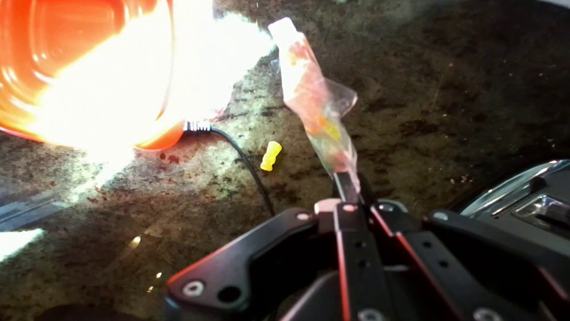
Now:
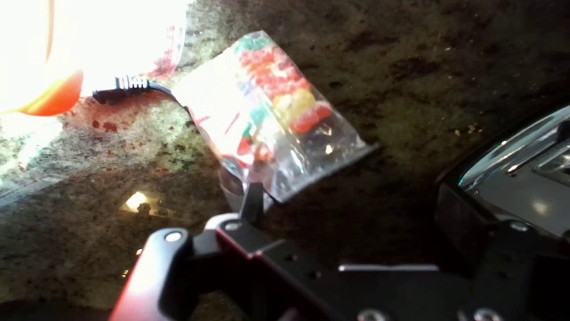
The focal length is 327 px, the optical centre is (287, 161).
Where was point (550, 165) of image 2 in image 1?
[524, 210]
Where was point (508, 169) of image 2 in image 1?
[493, 212]
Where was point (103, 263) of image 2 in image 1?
[150, 275]
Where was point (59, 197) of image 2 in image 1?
[122, 214]
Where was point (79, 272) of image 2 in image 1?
[128, 282]
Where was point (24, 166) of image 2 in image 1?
[99, 187]
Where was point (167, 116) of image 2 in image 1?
[220, 153]
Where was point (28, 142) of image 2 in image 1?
[105, 167]
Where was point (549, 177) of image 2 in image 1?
[524, 220]
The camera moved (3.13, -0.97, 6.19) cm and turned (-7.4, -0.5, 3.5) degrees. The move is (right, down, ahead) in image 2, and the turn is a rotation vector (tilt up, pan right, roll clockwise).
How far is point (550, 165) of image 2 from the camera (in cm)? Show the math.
Same point in image 1: (524, 210)
Lens distortion: small
Corrected for the turn = (524, 210) rotated by (7.4, 0.5, -3.5) degrees = (528, 153)
Disparity in x = 528 - 550 = -22 px
Pixels from centre = 528 - 287 = 241 px
Depth = (focal length · move right - pixels from centre · move ahead) / disparity = (327 · 3.13 - 241 · 6.19) / (-22) = (1023.51 - 1491.79) / (-22) = -468.28 / (-22) = 21.3 cm
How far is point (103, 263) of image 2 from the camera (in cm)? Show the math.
Same point in image 1: (150, 275)
Lens distortion: small
Corrected for the turn = (150, 275) rotated by (7.4, 0.5, -3.5) degrees = (164, 237)
Disparity in x = 164 - 103 = 61 px
Pixels from centre = 164 - 287 = -123 px
Depth = (focal length · move right - pixels from centre · move ahead) / disparity = (327 · 3.13 - (-123) · 6.19) / 61 = (1023.51 - (-761.37)) / 61 = 1784.88 / 61 = 29.3 cm
